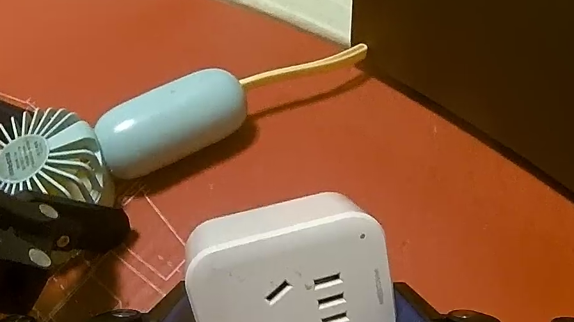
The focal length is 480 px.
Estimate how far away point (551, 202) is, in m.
0.189
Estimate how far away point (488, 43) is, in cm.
17.4
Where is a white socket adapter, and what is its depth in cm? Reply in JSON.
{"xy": [294, 284], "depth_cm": 11.4}
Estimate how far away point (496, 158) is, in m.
0.205
